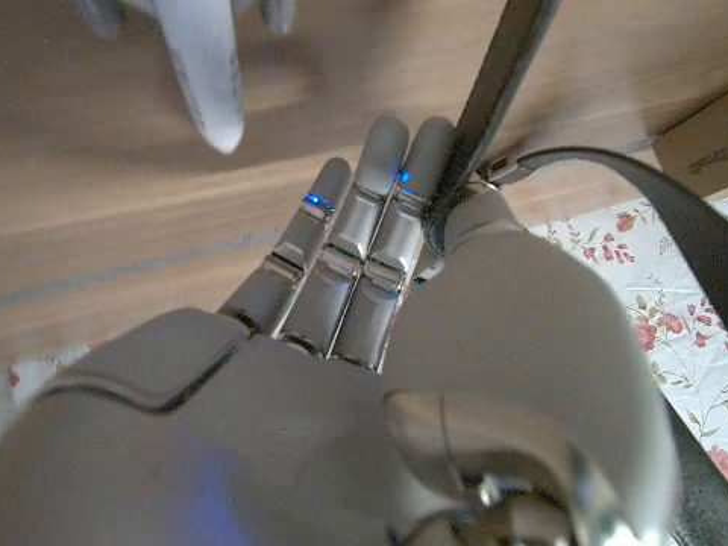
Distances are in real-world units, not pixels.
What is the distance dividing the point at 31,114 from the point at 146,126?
0.031m

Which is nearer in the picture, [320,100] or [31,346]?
[320,100]

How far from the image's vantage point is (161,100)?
119mm

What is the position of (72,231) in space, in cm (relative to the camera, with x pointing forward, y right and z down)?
(17.4, -14.9, -1.9)

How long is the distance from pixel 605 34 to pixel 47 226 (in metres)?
0.279

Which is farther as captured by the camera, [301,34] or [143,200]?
[143,200]

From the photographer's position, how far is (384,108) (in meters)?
0.161

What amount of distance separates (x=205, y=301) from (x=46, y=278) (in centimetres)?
16.5

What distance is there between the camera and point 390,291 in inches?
4.19

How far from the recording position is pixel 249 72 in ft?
0.393

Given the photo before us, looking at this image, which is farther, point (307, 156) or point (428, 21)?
point (307, 156)

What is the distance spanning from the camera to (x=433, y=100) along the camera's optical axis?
0.549 ft

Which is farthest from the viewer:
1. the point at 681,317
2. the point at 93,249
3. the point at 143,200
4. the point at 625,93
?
the point at 681,317

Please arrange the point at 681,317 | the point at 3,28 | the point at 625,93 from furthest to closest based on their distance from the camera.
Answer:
the point at 681,317 → the point at 625,93 → the point at 3,28

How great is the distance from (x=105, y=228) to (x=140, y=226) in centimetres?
1.6

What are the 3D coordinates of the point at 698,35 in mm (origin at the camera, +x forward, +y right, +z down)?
(187, 182, -119)

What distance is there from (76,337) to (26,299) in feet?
0.451

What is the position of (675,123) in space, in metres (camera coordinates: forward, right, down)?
(0.309, 0.283, -0.125)

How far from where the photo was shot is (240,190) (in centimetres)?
18.9

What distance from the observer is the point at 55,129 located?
117 mm

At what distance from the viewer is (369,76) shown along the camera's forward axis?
0.140 meters

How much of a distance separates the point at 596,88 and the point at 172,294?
0.360 metres

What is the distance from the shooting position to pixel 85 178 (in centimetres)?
14.3
